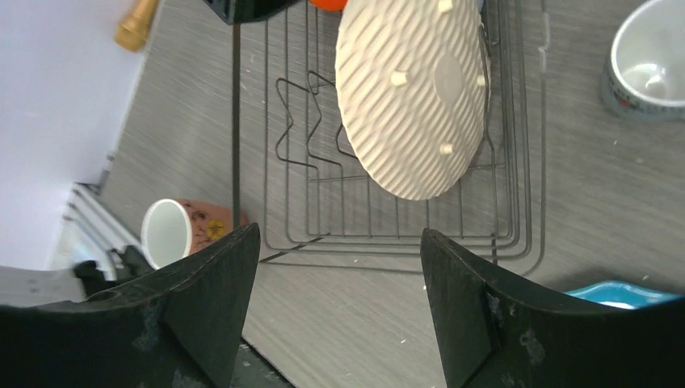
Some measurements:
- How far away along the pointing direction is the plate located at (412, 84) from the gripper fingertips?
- In the gripper's forward direction, the gap from the tips to the plate located at (412, 84) measures 118mm.
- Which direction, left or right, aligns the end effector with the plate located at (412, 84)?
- In the photo, the plate located at (412, 84) is found to the right of the gripper.
